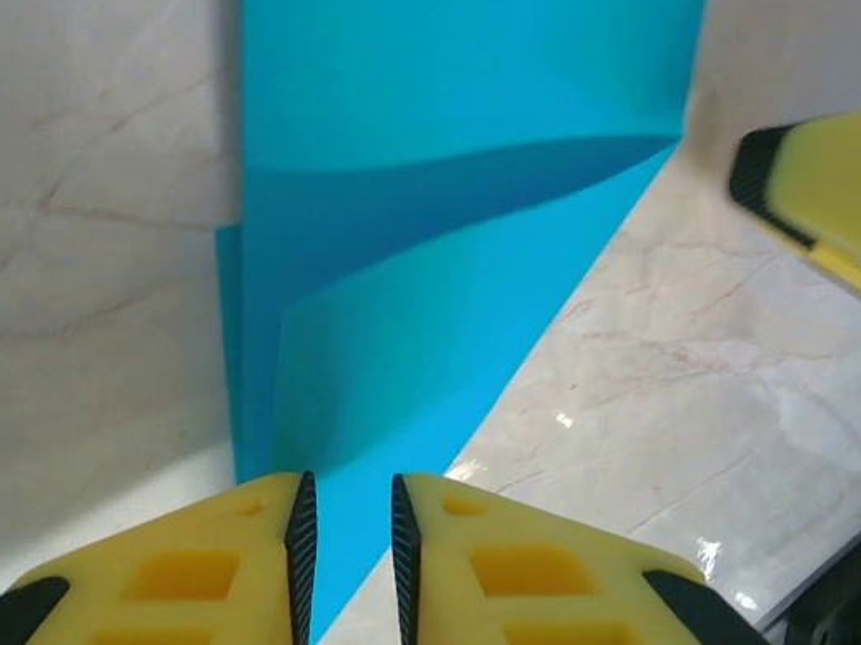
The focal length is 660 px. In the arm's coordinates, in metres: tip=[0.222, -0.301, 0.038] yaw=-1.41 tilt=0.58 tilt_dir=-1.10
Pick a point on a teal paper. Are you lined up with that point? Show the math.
Teal paper: pixel (468, 30)
Going straight down, the gripper lands at: (288, 442)
Offset right in the picture ≈ 0.035 m
Offset up in the picture ≈ 0.066 m
Picture right, in the arm's axes = (cos(yaw), sin(yaw)) = (cos(-1.41), sin(-1.41)) = (0.160, -0.987)
Picture up, in the arm's axes = (-sin(yaw), cos(yaw)) = (0.987, 0.160)
Move = offset right · picture right + offset up · picture up = 0.035 · (0.160, -0.987) + 0.066 · (0.987, 0.160) = (0.071, -0.024) m
Goal = tip + move = (0.222, -0.301) + (0.071, -0.024) = (0.293, -0.325) m
Length of the move = √(0.071² + (-0.024)²) = 0.075 m
Lined up (within 0.02 m)? 0.075 ≥ 0.02, so no
